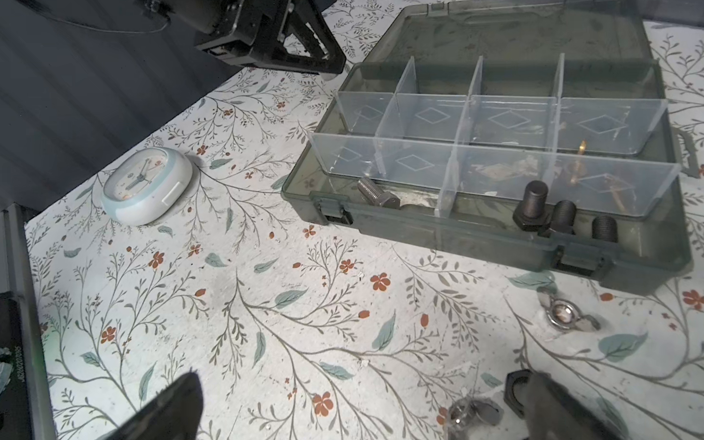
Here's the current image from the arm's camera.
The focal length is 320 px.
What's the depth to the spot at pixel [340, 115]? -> 35.4 centimeters
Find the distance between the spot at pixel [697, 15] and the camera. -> 35.4 centimeters
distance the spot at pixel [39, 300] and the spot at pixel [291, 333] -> 32.0 centimeters
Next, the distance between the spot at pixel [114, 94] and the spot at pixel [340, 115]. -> 43.1 centimeters
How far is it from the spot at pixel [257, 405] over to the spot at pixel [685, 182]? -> 37.8 centimeters
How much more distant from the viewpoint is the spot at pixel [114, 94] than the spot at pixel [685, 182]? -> 29.3 centimeters
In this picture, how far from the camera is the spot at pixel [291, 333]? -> 27.8 centimeters
